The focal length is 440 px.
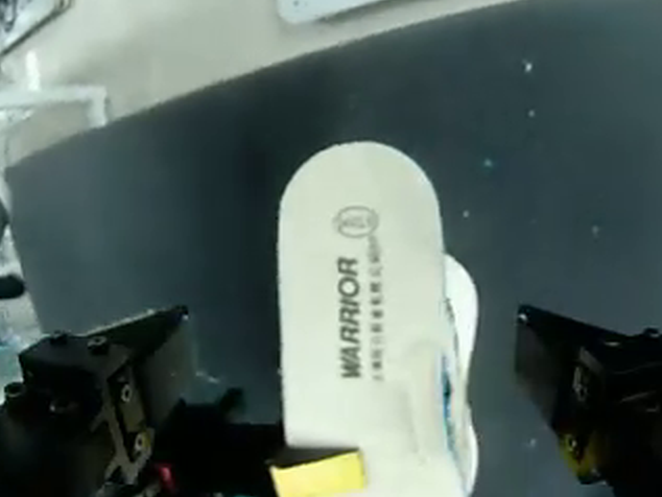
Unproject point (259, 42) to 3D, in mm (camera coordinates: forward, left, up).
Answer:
(1037, 188, 521)

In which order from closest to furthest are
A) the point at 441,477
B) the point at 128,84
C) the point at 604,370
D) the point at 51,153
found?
the point at 604,370 → the point at 441,477 → the point at 51,153 → the point at 128,84

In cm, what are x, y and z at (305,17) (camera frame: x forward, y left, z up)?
(90.6, 6.1, 52.0)

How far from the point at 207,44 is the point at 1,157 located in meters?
1.445

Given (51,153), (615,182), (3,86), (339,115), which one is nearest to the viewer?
(615,182)

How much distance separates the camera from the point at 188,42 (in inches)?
44.33

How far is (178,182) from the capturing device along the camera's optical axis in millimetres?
358

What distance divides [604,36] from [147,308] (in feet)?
1.503

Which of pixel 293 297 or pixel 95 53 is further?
pixel 95 53

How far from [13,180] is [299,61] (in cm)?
47.5

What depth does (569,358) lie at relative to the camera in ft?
0.253

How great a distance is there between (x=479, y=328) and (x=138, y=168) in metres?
0.316

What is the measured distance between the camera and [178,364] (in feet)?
0.330

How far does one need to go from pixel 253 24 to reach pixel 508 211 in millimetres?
997

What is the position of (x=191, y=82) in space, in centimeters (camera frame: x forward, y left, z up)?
(116.3, 41.0, 46.3)

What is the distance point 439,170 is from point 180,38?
3.756ft

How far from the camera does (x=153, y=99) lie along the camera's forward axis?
4.067ft

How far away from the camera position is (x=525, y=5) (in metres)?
0.215

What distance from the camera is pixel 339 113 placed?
0.283 m

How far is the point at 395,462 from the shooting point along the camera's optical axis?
0.584ft

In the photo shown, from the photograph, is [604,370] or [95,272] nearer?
[604,370]

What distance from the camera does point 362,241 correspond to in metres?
0.168

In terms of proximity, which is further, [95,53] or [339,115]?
[95,53]
